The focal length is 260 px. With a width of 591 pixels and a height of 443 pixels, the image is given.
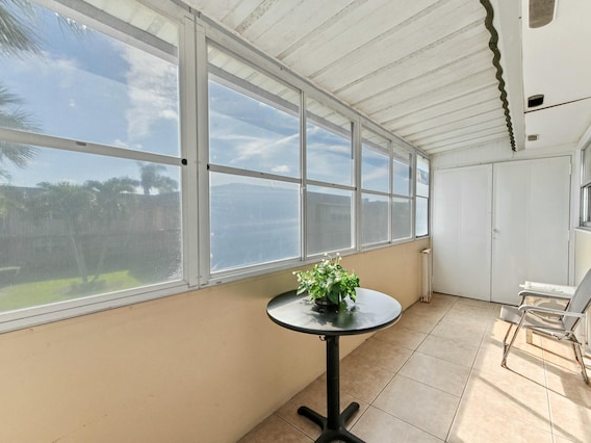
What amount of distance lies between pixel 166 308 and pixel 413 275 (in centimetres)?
363

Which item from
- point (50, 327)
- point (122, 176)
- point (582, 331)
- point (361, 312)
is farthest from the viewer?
point (582, 331)

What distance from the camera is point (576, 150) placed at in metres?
3.16

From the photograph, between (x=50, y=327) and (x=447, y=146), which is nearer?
(x=50, y=327)

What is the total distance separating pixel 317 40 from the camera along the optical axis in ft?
5.38

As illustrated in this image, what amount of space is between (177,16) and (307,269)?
5.87 ft

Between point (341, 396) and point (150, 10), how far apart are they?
8.89 feet

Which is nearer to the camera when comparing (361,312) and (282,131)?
(361,312)

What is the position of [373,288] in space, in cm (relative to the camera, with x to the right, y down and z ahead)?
(90, 77, 294)

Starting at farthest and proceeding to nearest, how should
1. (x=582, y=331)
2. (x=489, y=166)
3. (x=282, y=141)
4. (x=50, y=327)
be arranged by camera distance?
(x=489, y=166) → (x=582, y=331) → (x=282, y=141) → (x=50, y=327)

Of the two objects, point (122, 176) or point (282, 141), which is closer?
point (122, 176)

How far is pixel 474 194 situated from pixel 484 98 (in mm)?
2171

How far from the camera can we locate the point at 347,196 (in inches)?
104

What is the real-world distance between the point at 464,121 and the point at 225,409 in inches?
140

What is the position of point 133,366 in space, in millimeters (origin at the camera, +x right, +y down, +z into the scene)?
(-746, 675, 1258)

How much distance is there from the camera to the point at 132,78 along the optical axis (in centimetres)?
129

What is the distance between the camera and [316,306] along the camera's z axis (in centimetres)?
160

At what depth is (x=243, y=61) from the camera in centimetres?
171

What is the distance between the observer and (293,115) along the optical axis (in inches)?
81.6

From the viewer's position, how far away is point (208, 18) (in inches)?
59.2

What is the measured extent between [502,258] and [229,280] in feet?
13.9

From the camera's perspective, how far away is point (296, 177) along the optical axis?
205 centimetres

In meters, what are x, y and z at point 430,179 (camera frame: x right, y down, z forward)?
(2.41, -0.75, 4.49)
